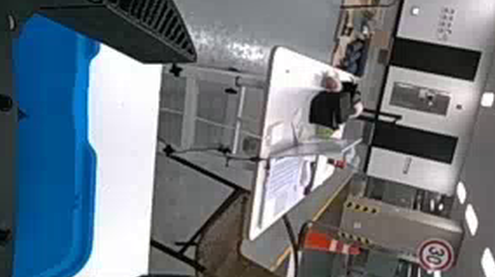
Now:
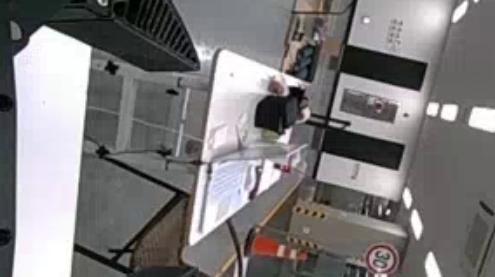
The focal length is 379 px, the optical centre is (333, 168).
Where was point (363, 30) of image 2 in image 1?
[412, 21]
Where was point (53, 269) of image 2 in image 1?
[133, 261]
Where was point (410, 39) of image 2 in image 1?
[462, 27]
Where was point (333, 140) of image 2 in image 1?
[384, 134]
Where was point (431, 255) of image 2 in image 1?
[488, 251]
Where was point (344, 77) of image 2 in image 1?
[393, 70]
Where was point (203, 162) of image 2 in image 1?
[261, 159]
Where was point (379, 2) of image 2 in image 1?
out of view
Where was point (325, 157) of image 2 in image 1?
[375, 152]
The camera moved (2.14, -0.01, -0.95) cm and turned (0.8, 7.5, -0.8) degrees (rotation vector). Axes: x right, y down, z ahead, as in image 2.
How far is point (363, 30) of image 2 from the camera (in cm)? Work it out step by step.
Same point in image 1: (412, 21)
Lens distortion: small
With the camera's turn undone = (412, 21) rotated by (-0.8, -7.5, 0.8) degrees = (363, 30)
Disparity in x = 363 − 363 = 0 px, too small to triangulate
Depth ≈ 923.4 cm
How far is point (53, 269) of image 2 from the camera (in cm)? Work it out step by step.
Same point in image 1: (133, 261)
Lens distortion: small
With the camera's turn undone = (133, 261) rotated by (-0.8, -7.5, 0.8) degrees = (62, 271)
Disparity in x = 62 − 53 = 9 px, too small to triangulate
Depth ≈ 52.2 cm
